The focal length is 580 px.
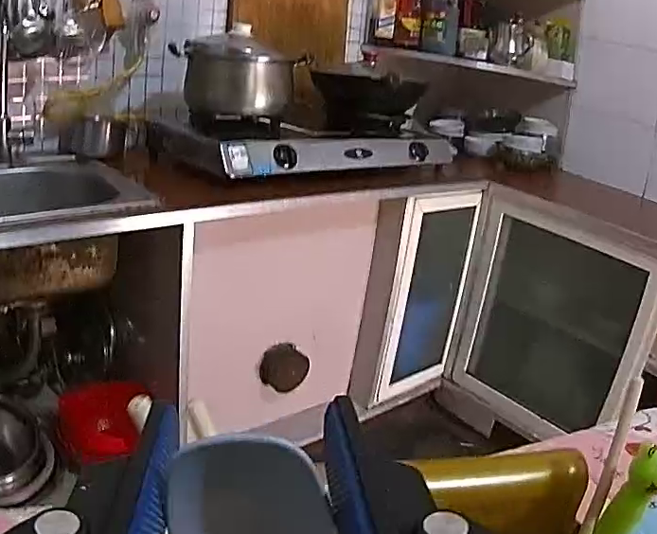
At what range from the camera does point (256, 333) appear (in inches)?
50.36

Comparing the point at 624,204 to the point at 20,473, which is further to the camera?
the point at 624,204

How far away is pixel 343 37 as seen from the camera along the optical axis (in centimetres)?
177.7

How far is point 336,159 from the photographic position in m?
1.258

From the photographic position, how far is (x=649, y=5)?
5.214 feet

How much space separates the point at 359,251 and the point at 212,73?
535mm

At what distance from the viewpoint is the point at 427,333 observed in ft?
5.387

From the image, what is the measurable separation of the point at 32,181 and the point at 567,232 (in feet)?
4.079

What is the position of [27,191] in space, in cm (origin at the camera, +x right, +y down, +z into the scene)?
(-54.5, -14.1, 96.5)

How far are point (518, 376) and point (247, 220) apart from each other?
94.7 cm

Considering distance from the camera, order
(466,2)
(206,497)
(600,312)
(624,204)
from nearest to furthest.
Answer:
(206,497) < (600,312) < (624,204) < (466,2)

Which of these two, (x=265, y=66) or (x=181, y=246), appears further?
(x=265, y=66)

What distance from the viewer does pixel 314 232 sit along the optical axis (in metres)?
1.275

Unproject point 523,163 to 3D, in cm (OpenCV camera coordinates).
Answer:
(63.5, -33.0, 179.6)

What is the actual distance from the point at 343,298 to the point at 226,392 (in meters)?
0.365

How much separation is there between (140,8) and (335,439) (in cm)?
140.9

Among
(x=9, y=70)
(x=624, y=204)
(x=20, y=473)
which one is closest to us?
(x=20, y=473)

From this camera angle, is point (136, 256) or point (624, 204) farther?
point (624, 204)

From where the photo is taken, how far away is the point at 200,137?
1.142 meters

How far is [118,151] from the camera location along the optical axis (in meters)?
1.301

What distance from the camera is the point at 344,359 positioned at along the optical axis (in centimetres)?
152.5

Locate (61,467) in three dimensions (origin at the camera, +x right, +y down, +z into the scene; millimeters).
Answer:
(-532, 410, 1048)

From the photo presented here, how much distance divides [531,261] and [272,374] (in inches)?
29.53
